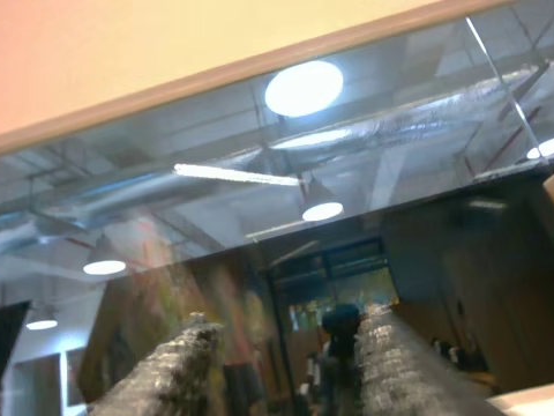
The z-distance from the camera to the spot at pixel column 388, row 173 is 1903 mm.
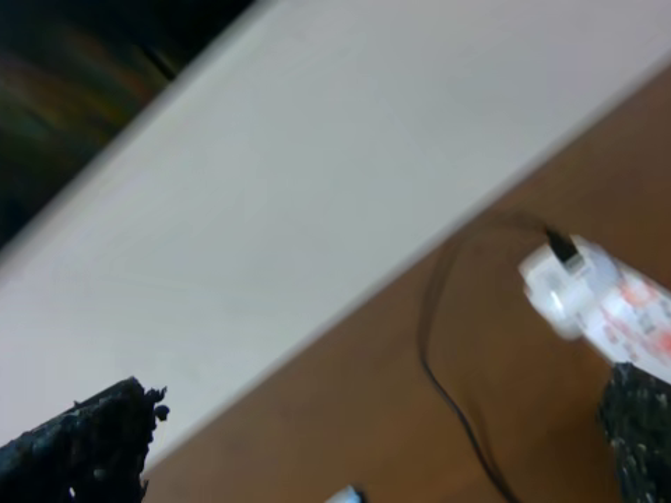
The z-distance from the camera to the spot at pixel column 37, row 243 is 614 mm.
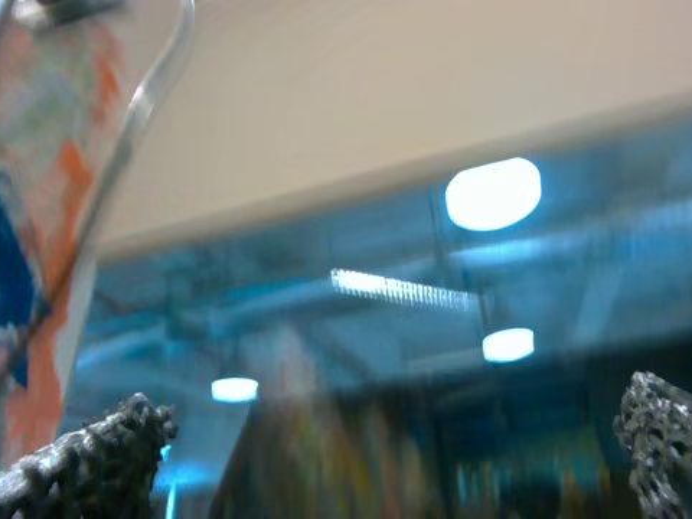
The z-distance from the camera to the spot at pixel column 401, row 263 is 1362 mm.
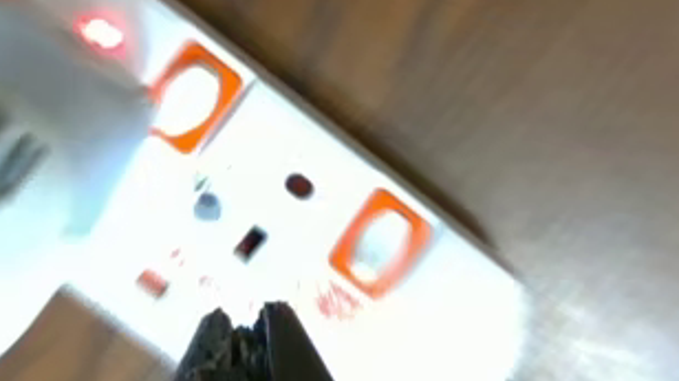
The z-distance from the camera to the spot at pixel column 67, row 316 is 204 mm.
